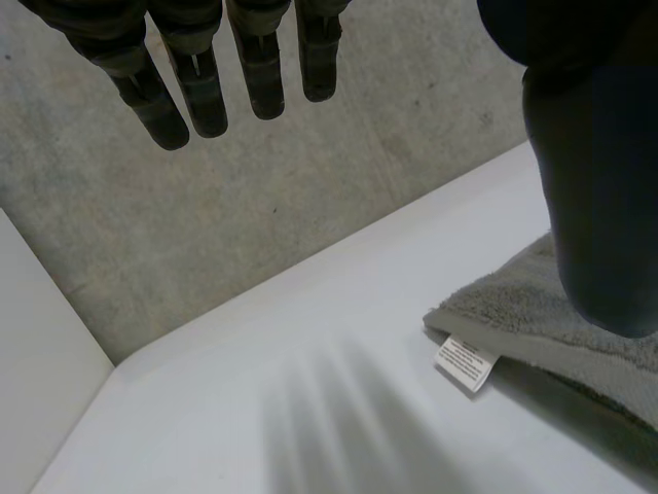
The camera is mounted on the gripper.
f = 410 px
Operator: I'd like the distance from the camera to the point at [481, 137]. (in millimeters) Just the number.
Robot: 738
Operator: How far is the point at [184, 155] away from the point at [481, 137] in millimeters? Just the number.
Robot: 522
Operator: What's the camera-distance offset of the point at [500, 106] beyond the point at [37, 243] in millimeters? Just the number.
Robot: 124
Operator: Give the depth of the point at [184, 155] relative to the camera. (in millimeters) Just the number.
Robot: 637
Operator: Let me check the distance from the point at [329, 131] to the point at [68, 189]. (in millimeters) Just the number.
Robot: 418
